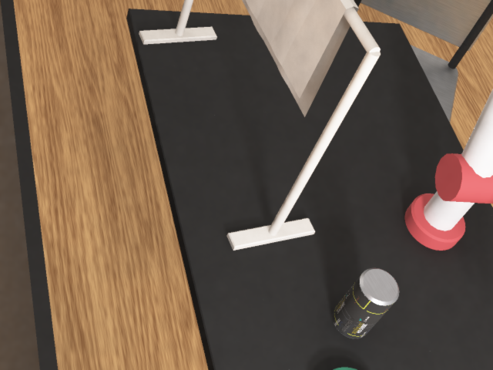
What's the depth to the can located at (x=365, y=303)? Report lengths in feet. Number only. -> 3.9
How far is the spot at (x=313, y=247) from where the picture was taken? Report lengths in feet. Number only. -> 4.5
Does the spot at (x=325, y=216) or the spot at (x=225, y=5) sit farther from the camera? -> spot at (x=225, y=5)
Check whether the distance from the camera to the spot at (x=275, y=191) is below 2 ft. (yes/no) -> No.
depth of the spot at (x=106, y=226)
Report lengths in feet. Number only. -> 7.7
